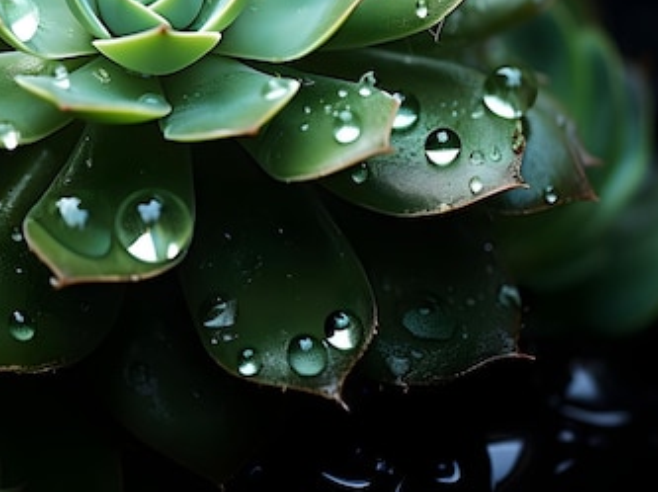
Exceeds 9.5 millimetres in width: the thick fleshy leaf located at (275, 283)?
Yes.
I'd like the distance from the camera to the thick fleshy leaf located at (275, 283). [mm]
258 millimetres.
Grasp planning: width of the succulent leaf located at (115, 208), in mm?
22 millimetres.
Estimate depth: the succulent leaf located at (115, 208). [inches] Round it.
10 inches.
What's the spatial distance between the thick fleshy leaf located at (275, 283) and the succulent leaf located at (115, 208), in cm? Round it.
2 centimetres.
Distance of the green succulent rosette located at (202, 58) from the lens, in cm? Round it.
27 centimetres.
